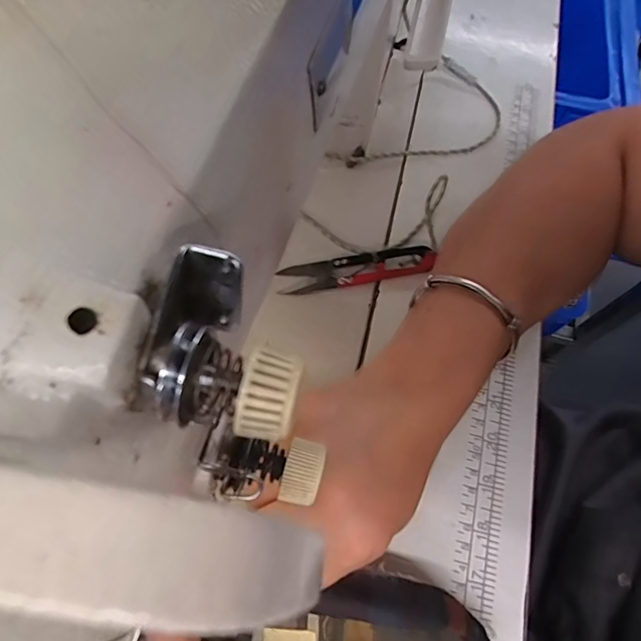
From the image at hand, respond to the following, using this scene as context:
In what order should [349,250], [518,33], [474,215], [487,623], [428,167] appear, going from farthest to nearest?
1. [518,33]
2. [428,167]
3. [349,250]
4. [474,215]
5. [487,623]

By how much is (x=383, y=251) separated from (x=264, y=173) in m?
0.22

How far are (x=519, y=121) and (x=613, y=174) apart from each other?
0.14 metres

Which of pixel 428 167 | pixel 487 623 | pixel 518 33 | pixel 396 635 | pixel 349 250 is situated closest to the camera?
pixel 396 635

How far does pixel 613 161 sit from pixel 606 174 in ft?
0.04

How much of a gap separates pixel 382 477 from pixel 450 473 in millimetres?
94

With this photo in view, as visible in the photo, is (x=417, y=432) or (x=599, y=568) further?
(x=599, y=568)

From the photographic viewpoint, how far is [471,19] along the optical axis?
0.57 m

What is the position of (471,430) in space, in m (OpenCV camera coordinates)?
(0.091, 0.066, 0.295)

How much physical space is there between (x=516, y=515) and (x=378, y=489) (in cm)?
12.0

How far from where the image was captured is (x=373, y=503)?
201mm

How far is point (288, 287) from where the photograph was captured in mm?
323

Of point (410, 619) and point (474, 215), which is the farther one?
point (474, 215)

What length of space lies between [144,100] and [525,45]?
0.68 meters

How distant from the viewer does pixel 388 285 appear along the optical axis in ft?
1.08

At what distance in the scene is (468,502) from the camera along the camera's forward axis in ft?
0.91

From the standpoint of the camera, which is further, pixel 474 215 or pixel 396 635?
pixel 474 215

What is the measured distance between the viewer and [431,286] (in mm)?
277

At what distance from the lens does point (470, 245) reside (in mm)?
282

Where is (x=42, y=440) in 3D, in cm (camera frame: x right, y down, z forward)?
(-3.9, 1.7, 6.8)

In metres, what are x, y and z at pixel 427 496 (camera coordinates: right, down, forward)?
(0.061, 0.101, 0.279)

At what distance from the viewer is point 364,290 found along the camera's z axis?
32.6cm

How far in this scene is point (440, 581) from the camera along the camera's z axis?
0.26 metres
